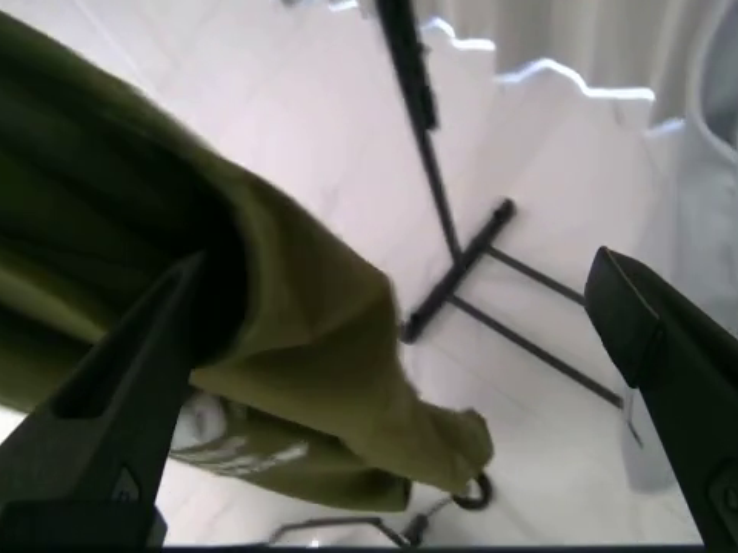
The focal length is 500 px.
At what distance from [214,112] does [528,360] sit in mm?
1312

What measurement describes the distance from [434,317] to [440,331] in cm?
3.5

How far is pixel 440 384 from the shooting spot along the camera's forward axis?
1.040 metres

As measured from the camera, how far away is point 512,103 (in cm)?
133.8

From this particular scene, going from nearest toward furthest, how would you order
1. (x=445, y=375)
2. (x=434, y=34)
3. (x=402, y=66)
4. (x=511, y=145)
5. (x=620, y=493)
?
(x=402, y=66) → (x=620, y=493) → (x=445, y=375) → (x=511, y=145) → (x=434, y=34)

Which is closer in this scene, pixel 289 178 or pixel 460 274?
pixel 460 274

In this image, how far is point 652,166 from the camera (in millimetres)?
1136

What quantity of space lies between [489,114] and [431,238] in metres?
0.409

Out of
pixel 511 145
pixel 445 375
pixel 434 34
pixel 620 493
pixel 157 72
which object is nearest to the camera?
pixel 620 493

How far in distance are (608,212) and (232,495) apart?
102.2 centimetres

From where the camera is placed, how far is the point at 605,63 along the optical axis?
1.189 meters

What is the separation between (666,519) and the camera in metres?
0.827

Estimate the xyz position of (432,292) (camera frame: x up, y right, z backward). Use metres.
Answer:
(-0.035, 0.143, -1.111)

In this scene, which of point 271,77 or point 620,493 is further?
point 271,77

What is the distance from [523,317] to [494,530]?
418mm

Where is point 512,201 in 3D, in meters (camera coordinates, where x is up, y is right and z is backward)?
(0.176, 0.337, -1.165)

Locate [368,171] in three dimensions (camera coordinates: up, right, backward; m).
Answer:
(0.293, -0.002, -1.376)

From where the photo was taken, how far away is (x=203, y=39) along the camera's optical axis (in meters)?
1.909

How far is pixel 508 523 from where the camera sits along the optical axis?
881mm

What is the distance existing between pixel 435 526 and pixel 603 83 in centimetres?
111.5

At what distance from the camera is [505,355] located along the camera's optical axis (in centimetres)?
102.6

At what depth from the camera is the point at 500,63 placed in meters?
1.363

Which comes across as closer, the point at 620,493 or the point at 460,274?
the point at 620,493
